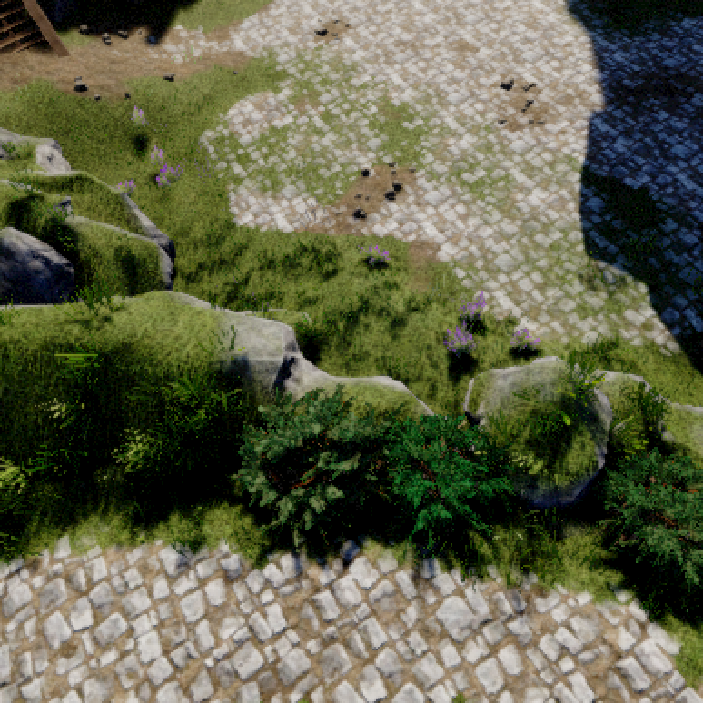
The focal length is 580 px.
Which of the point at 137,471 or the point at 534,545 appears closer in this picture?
the point at 534,545

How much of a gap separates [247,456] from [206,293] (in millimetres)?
6618

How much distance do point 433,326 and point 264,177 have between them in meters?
7.16

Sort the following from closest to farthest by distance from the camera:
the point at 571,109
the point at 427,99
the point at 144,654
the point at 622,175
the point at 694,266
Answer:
1. the point at 144,654
2. the point at 694,266
3. the point at 622,175
4. the point at 571,109
5. the point at 427,99

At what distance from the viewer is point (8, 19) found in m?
19.0

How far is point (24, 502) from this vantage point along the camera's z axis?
9055 mm

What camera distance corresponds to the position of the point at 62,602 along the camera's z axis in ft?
26.5

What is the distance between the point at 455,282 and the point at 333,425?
18.5 ft

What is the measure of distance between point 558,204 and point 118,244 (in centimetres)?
1044

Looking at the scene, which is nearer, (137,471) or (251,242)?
(137,471)

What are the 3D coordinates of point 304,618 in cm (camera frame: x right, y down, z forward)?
(-60, 354, 780)

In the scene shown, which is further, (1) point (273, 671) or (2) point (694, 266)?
(2) point (694, 266)

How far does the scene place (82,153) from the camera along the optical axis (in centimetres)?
1715

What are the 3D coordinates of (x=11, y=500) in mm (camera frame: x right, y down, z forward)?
(-5138, 2256, 9094)

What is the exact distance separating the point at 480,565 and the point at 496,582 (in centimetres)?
30

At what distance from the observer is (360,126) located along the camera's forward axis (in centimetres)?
1663

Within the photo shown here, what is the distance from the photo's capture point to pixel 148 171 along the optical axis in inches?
675

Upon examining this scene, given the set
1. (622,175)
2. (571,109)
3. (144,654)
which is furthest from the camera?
(571,109)

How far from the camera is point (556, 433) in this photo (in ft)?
28.2

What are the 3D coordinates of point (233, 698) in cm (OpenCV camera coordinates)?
(-145, 433, 738)

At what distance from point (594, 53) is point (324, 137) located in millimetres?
8281

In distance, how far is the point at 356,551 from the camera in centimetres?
827

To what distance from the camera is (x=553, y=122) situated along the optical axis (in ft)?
50.2
